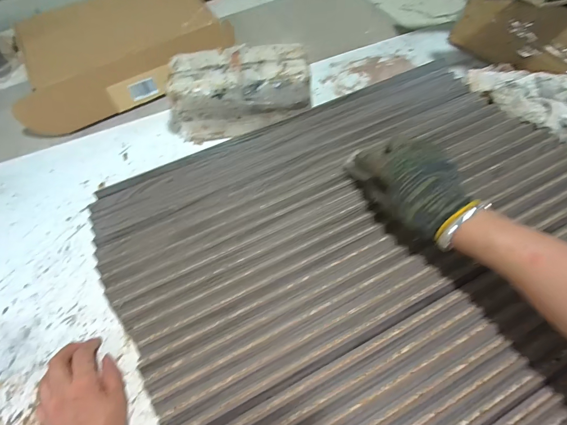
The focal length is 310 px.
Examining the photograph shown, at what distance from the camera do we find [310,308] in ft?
1.201

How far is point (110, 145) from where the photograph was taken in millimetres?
573

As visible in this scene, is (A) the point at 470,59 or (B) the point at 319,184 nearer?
(B) the point at 319,184

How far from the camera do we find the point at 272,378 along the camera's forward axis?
12.94 inches

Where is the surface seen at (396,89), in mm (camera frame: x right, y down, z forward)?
(200, -218, 549)

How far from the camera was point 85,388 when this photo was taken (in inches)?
12.99

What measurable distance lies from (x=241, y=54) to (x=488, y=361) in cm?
54.0

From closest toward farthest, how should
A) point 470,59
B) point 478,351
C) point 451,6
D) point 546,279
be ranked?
point 546,279 → point 478,351 → point 470,59 → point 451,6

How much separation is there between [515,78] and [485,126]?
12.3 centimetres

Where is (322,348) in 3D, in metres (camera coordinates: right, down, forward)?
(0.043, 0.150, 0.341)

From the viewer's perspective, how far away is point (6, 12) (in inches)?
30.03

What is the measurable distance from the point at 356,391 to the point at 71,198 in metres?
0.512

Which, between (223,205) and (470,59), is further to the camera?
(470,59)

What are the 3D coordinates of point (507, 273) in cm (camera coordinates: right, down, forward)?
(21.4, 5.8, 29.6)

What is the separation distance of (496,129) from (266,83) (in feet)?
1.241

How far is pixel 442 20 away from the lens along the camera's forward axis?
79.7 centimetres

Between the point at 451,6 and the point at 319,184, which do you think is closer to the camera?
the point at 319,184

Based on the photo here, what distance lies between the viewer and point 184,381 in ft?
1.080

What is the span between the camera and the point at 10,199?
20.13 inches

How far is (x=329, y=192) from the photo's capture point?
44.8 cm

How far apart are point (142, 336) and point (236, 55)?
44.0cm

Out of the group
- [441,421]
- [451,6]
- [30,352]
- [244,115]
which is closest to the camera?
[441,421]

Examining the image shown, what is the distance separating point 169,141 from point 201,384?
417 millimetres
